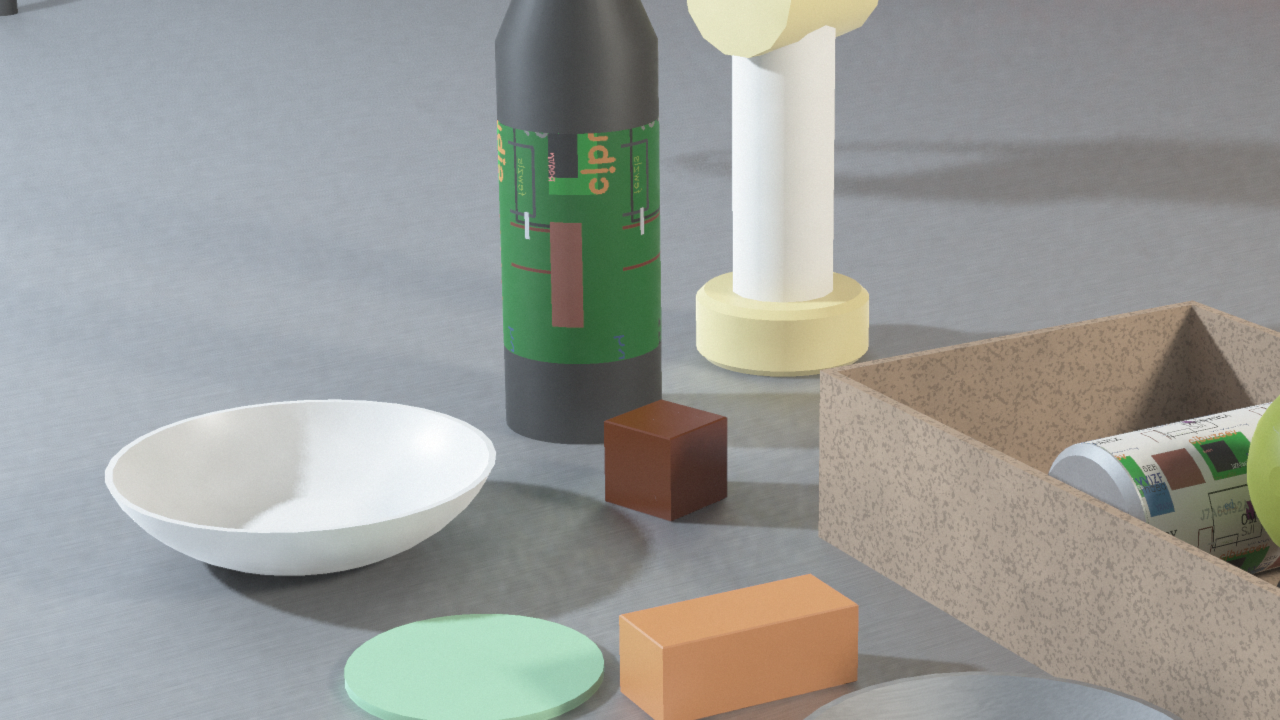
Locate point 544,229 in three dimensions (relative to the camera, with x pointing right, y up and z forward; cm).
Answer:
(-4.4, 6.0, 120.4)

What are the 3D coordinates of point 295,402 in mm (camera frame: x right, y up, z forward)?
(-156, -19, 1183)

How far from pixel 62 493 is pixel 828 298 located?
1.317 ft

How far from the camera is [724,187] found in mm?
1708

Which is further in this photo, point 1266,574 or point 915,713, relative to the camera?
point 1266,574

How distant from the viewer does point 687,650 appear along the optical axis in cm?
93.6

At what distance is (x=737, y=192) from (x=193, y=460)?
0.330 metres

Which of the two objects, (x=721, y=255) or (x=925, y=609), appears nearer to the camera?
(x=925, y=609)

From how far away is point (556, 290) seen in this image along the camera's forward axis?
1.211 metres

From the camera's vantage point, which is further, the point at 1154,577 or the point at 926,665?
the point at 926,665

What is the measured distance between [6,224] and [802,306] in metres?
0.579

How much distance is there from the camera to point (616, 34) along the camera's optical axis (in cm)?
118.2

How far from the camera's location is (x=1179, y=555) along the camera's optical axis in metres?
0.901

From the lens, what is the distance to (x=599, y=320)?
47.84 inches

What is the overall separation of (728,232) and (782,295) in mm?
274

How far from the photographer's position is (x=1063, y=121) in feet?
6.174

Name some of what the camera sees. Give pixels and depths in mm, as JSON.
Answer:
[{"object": "block", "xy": [666, 459], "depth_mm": 1127}, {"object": "coaster", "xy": [474, 669], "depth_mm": 982}]

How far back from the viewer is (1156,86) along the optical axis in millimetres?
1994
